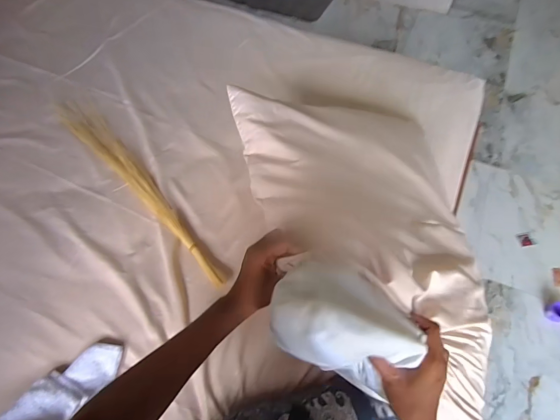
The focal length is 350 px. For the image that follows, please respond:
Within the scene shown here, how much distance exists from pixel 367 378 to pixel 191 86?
773 mm

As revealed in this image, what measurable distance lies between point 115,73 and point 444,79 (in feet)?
2.772

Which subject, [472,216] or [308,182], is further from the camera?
[472,216]

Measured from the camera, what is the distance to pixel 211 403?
0.552m

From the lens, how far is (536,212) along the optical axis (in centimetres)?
123.2

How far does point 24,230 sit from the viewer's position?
67.8 cm

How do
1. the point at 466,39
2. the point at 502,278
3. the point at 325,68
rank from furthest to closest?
the point at 466,39 → the point at 502,278 → the point at 325,68

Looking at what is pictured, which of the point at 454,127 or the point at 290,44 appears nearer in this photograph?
the point at 454,127

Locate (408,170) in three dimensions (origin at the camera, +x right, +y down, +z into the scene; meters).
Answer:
(0.205, -0.063, 0.559)

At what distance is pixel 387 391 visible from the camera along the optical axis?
15.04 inches

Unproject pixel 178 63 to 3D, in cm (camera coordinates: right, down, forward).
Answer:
(-27.0, -39.0, 92.2)

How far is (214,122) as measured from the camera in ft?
2.733

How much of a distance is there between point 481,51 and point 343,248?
1.660 metres

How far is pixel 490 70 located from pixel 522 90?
0.161m

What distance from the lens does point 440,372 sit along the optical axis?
37.5 centimetres

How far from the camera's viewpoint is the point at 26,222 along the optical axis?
68.9 centimetres

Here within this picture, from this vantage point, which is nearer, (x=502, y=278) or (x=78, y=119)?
(x=78, y=119)

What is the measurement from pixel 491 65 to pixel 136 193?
1.639 m

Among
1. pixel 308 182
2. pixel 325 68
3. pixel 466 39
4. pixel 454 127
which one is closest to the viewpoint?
pixel 308 182

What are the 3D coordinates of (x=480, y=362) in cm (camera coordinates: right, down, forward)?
(26.0, 19.8, 45.2)

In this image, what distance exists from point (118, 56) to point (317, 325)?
3.133 ft

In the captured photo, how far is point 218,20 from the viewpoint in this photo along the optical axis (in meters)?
1.008

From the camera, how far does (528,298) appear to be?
1074 millimetres
